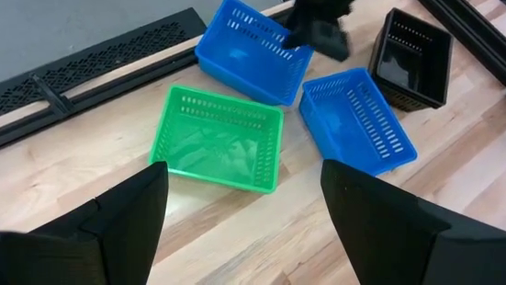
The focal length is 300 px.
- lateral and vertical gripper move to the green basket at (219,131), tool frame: Left 0.3 inches and down 4.2 inches
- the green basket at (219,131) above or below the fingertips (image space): Above
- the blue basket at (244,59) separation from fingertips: 15.8 inches
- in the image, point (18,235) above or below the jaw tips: Below
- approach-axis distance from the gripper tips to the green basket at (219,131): 12.3 inches
